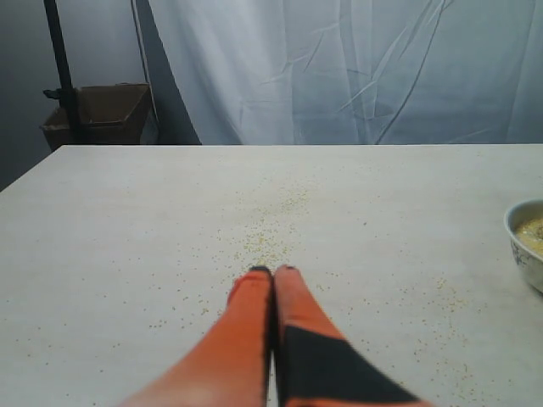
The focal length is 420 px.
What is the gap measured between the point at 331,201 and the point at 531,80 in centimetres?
51.1

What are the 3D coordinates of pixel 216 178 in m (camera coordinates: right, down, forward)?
(-0.081, -0.010, 0.638)

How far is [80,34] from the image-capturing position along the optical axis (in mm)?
1087

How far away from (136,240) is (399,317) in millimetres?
306

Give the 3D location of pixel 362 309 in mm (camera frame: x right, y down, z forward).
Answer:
(85, 114, 383)

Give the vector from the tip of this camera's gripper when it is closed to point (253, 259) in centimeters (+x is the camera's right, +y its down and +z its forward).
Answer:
(-2.0, 4.9, 33.6)

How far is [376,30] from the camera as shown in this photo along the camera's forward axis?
2.596ft

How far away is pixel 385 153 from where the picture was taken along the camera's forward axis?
0.69 metres

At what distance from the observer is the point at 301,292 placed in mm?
101

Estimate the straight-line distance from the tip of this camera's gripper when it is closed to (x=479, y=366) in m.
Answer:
0.28

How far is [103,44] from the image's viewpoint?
42.73 inches

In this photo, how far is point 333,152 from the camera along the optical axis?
70.3cm

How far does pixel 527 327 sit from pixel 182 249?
34.2cm

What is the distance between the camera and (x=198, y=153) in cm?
72.6

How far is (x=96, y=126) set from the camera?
0.95 meters

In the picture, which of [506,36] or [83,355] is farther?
[506,36]

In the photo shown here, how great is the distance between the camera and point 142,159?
71.1cm

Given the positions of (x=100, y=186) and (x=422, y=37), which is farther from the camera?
(x=422, y=37)

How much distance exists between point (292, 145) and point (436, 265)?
1.456 ft

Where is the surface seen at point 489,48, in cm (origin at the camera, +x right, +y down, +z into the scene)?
(40.2, -24.9, 77.2)

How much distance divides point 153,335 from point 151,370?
0.04 meters

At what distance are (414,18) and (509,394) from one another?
65.8cm

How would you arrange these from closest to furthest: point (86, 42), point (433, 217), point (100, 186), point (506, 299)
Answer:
point (506, 299)
point (433, 217)
point (100, 186)
point (86, 42)

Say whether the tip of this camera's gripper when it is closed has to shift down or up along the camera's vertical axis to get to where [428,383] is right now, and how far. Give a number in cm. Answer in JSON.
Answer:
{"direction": "down", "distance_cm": 11.7}

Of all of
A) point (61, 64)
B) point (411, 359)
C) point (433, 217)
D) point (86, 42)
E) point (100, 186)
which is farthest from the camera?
point (86, 42)

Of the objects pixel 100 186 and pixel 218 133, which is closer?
pixel 100 186

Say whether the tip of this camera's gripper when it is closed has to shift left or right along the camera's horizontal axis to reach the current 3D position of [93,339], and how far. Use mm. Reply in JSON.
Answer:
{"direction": "left", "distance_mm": 157}
